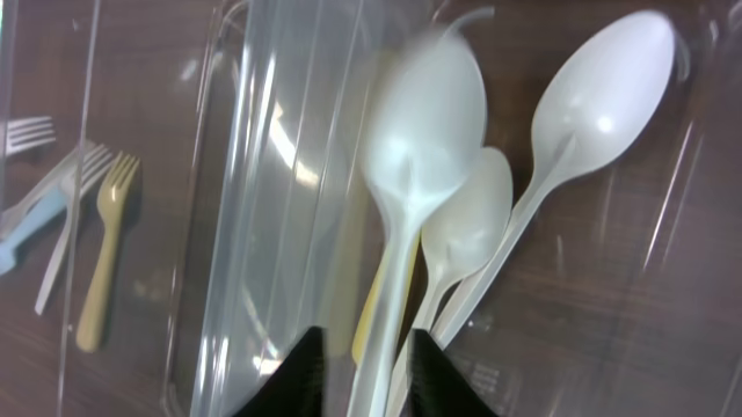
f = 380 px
The horizontal and vertical correction to target the white spoon at (429, 121) is 0.03 meters right and 0.04 meters up.
